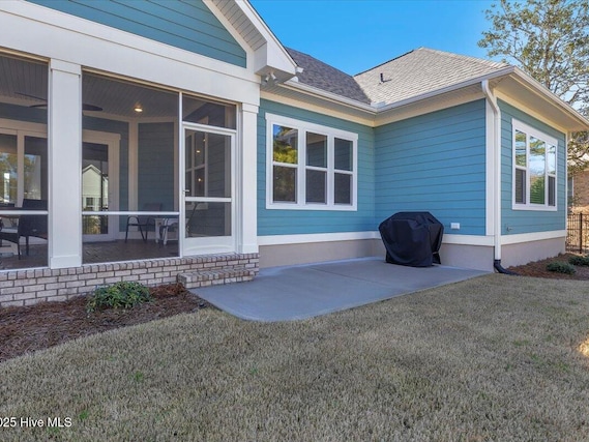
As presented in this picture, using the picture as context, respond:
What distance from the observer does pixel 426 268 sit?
21.7 ft

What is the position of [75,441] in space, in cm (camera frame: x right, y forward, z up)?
(-112, 178, -113)

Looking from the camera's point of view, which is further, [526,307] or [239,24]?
[239,24]

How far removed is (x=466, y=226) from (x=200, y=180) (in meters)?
5.09

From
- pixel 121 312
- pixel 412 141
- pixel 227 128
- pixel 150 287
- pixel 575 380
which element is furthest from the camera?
pixel 412 141

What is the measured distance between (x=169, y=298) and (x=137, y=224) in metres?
2.62

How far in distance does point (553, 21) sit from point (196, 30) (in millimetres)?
12687

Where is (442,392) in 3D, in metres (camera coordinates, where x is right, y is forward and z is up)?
(0.97, 2.17, -1.12)

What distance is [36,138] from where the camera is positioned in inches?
277

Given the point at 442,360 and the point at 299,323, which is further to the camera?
the point at 299,323

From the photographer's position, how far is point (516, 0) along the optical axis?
38.8 feet

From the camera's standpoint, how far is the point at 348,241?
25.7 ft

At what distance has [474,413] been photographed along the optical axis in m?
1.96

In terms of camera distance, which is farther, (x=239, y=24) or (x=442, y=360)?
(x=239, y=24)

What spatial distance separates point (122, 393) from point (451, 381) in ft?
7.19

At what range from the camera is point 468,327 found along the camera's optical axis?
11.0ft

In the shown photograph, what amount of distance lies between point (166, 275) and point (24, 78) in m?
3.95

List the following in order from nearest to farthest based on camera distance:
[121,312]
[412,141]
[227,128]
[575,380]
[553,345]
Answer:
1. [575,380]
2. [553,345]
3. [121,312]
4. [227,128]
5. [412,141]

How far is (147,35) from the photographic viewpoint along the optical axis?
4.75m

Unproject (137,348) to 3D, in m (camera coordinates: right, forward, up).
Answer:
(-1.31, 2.88, -1.06)

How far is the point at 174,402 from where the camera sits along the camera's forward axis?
6.90ft

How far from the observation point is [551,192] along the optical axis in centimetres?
845

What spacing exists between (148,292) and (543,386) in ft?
13.5
